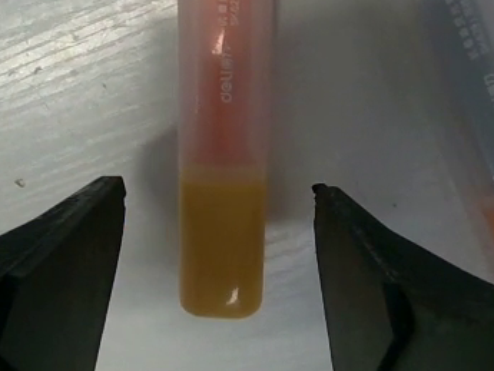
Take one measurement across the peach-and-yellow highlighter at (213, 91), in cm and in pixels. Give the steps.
Physical size ≈ 2.3 cm
Endpoints: (179, 91), (268, 91)
Apparent size = 268 - 179 = 89 px
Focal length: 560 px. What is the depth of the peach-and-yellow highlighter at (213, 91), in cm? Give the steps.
Depth = focal length · physical size / apparent size = 560 · 2.3 / 89 = 14.5 cm
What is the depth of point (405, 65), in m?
0.150
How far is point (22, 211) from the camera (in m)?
0.168
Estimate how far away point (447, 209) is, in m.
0.161
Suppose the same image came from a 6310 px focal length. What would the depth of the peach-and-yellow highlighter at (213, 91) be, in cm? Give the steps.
Depth = focal length · physical size / apparent size = 6310 · 2.3 / 89 = 163.1 cm
